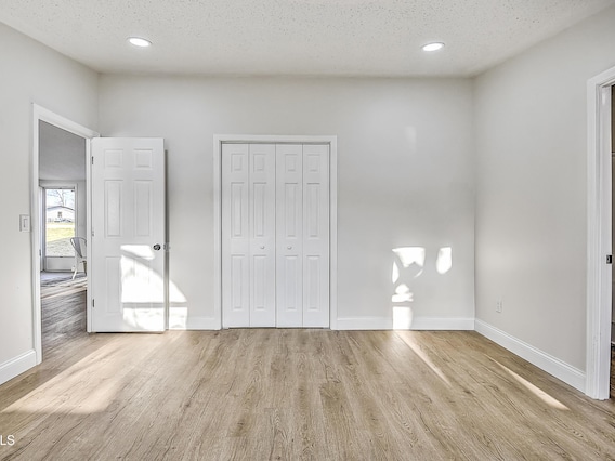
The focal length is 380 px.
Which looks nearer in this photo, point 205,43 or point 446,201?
point 205,43

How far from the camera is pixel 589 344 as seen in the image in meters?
2.64

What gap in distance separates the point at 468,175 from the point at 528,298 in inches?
58.0

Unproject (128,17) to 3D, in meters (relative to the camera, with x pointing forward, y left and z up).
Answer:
(2.88, 1.36, 1.61)

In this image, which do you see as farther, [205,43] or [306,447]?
[205,43]

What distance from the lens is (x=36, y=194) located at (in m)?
3.18

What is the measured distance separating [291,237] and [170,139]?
169cm

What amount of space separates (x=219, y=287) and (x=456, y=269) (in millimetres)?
2606

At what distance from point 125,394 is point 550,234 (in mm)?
3417

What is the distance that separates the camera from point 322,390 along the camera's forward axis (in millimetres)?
2669

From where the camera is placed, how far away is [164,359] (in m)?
3.25

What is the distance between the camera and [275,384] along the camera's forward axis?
2.76m

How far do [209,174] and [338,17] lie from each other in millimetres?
2049

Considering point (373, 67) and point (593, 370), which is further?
point (373, 67)

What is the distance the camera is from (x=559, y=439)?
2.07 meters

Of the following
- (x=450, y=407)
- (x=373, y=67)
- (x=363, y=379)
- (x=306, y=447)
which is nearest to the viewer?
(x=306, y=447)

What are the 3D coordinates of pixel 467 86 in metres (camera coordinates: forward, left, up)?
(4.18, -1.75, 1.59)

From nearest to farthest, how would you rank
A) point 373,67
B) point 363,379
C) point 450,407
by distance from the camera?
point 450,407 → point 363,379 → point 373,67

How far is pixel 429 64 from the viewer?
12.4 ft

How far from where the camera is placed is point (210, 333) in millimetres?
3994

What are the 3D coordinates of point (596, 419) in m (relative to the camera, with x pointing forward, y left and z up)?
(2.29, -1.73, -1.13)

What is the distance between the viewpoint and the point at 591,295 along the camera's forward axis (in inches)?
103

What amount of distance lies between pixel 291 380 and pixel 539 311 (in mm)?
2138
